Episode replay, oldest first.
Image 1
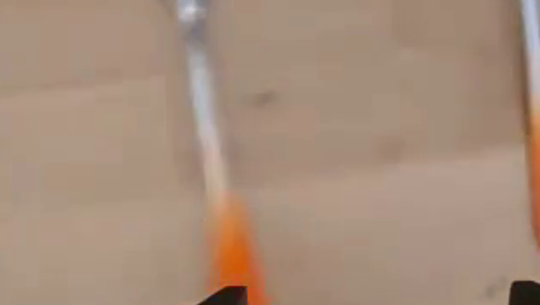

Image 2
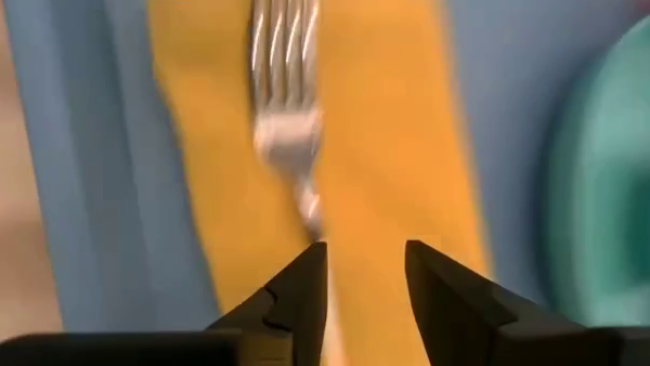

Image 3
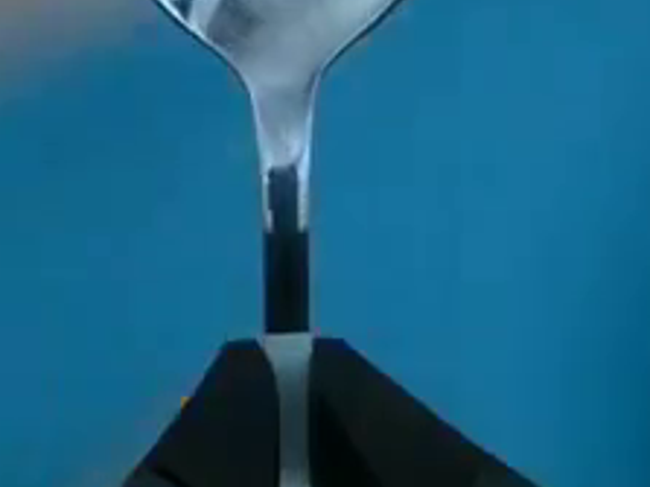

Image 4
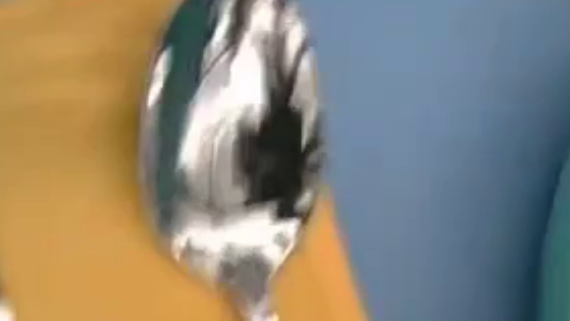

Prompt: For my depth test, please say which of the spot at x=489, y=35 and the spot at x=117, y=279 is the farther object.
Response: the spot at x=489, y=35

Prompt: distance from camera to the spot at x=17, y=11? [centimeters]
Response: about 15.1 cm

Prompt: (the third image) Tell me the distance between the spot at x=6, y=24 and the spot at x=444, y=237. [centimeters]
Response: about 10.6 cm

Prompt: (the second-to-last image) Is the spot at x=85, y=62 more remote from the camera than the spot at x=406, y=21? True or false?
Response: false

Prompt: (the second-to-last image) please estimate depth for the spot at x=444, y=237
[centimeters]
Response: about 21.9 cm

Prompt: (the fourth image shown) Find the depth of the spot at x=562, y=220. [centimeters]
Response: about 19.5 cm

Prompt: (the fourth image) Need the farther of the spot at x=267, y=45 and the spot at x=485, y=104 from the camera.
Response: the spot at x=485, y=104

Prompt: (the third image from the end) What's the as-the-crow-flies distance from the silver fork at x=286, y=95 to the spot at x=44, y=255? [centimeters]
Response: about 9.4 cm

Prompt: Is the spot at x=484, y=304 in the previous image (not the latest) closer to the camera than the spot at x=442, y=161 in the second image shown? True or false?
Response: false

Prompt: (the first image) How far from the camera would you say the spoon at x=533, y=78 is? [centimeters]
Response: about 23.2 cm

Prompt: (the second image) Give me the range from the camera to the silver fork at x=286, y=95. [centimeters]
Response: about 13.7 cm

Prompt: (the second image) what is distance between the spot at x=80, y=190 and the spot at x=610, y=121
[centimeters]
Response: about 28.5 cm

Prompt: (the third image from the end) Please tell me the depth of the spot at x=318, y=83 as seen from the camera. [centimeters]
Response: about 14.4 cm

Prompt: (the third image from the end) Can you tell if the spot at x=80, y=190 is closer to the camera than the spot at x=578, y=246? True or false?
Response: true

